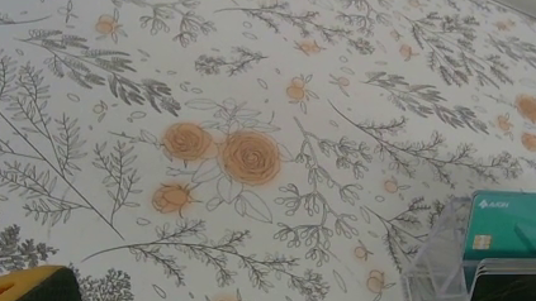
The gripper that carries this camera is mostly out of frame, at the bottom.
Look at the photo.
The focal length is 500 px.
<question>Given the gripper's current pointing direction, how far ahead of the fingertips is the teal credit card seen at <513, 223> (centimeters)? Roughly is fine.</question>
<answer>15 centimeters</answer>
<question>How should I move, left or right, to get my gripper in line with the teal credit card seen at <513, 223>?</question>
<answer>right</answer>
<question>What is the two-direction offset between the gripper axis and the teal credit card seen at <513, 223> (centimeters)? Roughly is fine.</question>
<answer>right: 11 centimeters, down: 11 centimeters</answer>
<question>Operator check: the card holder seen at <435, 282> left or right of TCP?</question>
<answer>right</answer>
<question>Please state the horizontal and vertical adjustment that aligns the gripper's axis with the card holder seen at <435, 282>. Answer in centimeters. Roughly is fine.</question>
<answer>right: 7 centimeters, down: 14 centimeters</answer>
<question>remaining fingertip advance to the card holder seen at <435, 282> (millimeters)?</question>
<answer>140 millimeters</answer>
